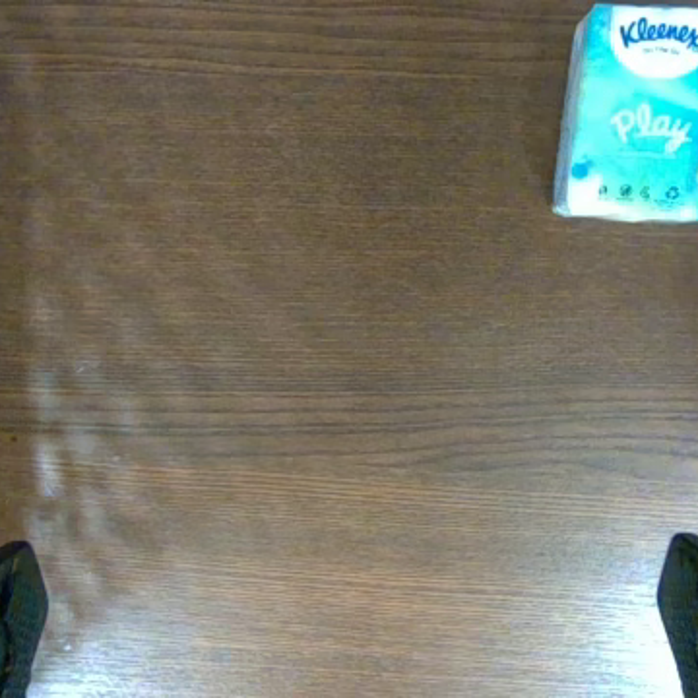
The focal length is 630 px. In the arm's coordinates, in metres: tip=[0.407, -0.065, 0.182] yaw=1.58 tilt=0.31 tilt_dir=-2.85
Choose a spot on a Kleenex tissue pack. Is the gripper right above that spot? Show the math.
Kleenex tissue pack: at (654, 51)
Going straight down, the gripper lands at: (391, 358)
Error right in the image ~ 0.093 m
Error up in the image ~ 0.121 m
Image right, in the arm's axes = (cos(yaw), sin(yaw)) = (cos(1.58), sin(1.58)) = (-0.009, 1.000)
Image up, in the arm's axes = (-sin(yaw), cos(yaw)) = (-1.000, -0.009)
Move = error right * image right + error up * image up = 0.093 * (-0.009, 1.000) + 0.121 * (-1.000, -0.009) = (-0.122, 0.092) m
Goal = tip + move = (0.407, -0.065) + (-0.122, 0.092) = (0.285, 0.027) m
Distance to move = sqrt((-0.122)**2 + 0.092**2) = 0.153 m
Lined up (within 0.02 m)? 0.153 >= 0.02, so no
